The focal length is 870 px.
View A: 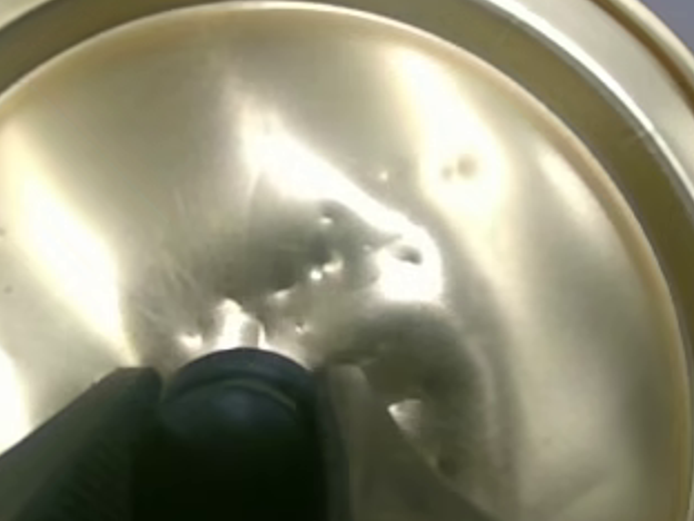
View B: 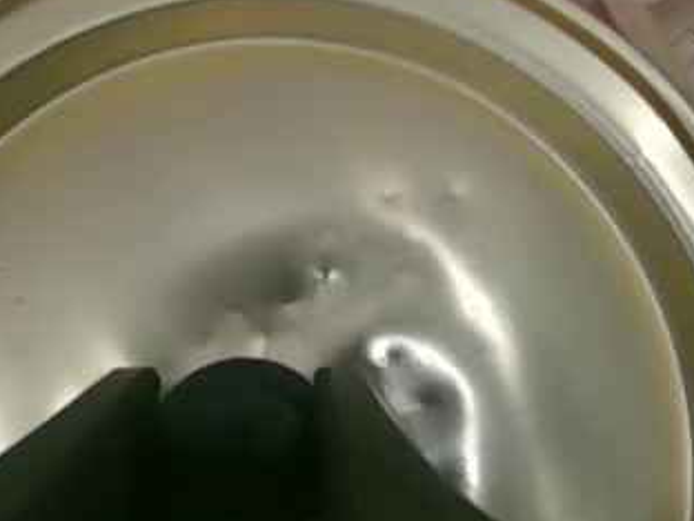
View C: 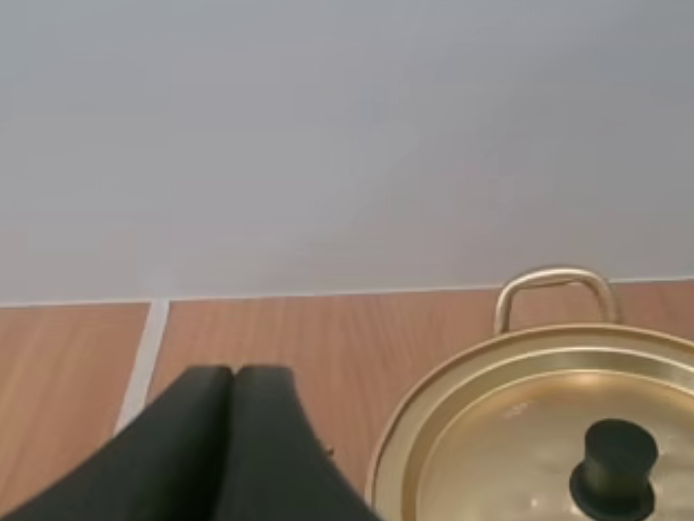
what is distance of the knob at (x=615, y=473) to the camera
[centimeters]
27.9
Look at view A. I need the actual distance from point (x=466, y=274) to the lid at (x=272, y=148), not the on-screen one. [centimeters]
3.8
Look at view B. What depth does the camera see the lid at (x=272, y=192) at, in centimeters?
13.9
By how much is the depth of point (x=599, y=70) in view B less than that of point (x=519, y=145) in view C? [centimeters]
30.9
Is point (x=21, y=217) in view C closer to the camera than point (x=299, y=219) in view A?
no
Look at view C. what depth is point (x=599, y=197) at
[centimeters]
46.5
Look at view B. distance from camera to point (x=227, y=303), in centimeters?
13.8
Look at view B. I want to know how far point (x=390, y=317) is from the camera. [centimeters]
13.7
